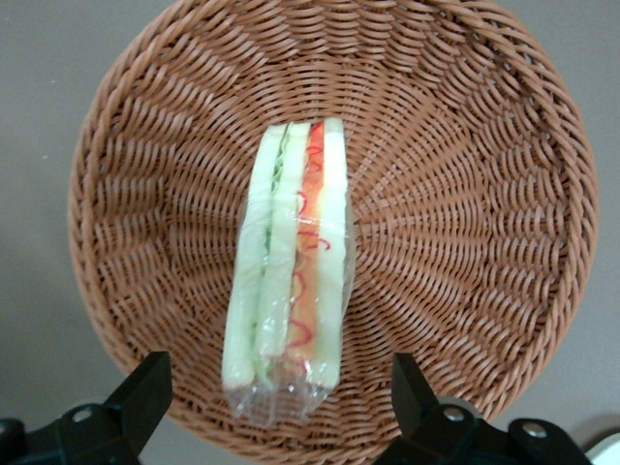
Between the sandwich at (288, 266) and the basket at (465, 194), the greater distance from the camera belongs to the basket.
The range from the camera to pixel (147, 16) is 24.1cm.
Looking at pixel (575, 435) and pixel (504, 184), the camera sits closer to pixel (504, 184).
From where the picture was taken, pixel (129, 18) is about 24.2cm away.
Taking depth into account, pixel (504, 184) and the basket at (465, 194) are 2.4cm apart.
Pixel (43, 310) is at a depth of 27.6cm.
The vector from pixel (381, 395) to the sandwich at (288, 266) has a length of 14.6cm.
